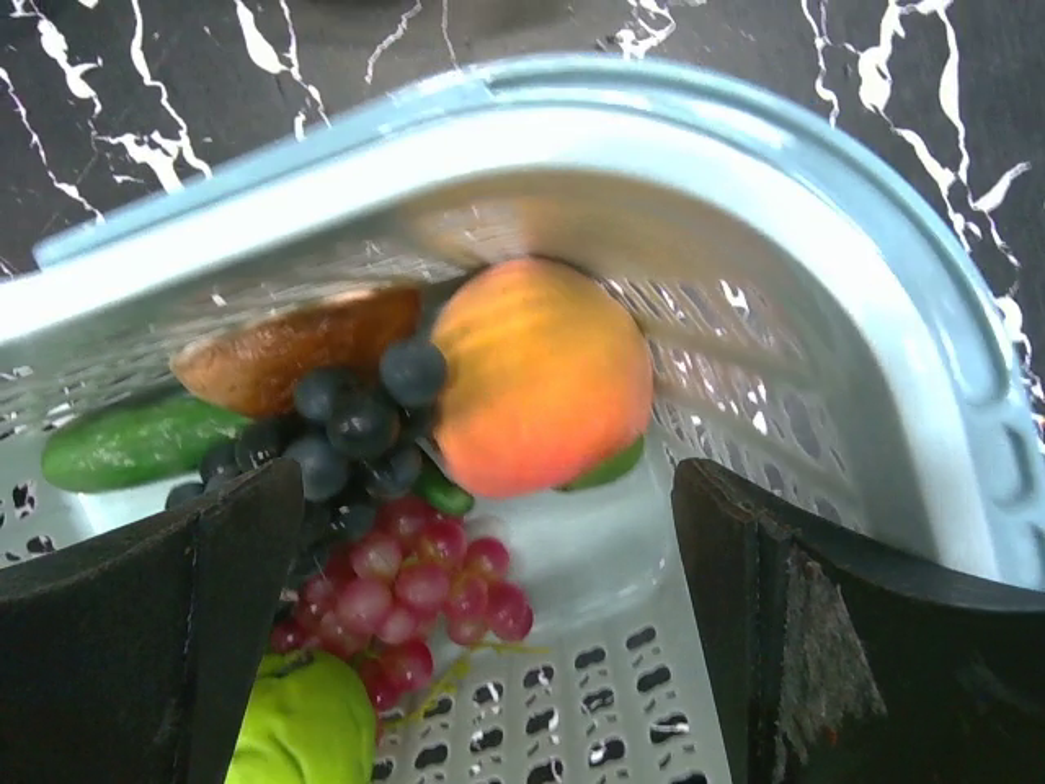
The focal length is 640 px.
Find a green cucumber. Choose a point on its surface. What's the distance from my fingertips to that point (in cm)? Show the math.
Where the fingertips would meet: at (488, 470), depth ~ 14.9 cm
Green cucumber: at (118, 448), depth ~ 21.6 cm
Forward = object depth - fingertip depth = 21.6 - 14.9 = 6.7 cm
Right of the fingertips ~ -12.9 cm
Down from the fingertips ~ 0.0 cm
Distance = sqrt(forward**2 + right**2 + down**2) = sqrt(6.7**2 + (-12.9)**2 + 0.0**2) = 14.5 cm
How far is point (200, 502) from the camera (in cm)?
11.0
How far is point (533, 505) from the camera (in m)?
0.258
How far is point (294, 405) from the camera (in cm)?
19.5
